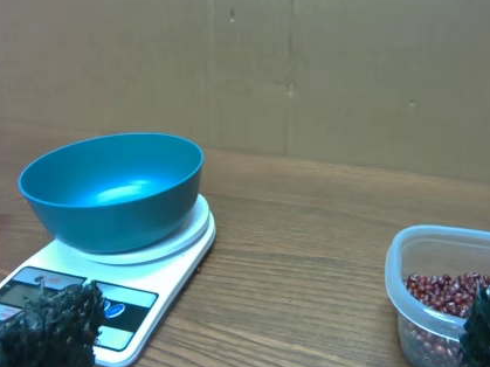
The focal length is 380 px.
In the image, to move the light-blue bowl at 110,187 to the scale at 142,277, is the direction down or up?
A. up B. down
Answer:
B
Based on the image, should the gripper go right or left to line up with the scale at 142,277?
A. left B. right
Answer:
A
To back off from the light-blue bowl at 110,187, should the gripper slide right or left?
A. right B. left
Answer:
A
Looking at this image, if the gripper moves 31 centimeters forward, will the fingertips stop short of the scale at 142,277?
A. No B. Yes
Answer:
A
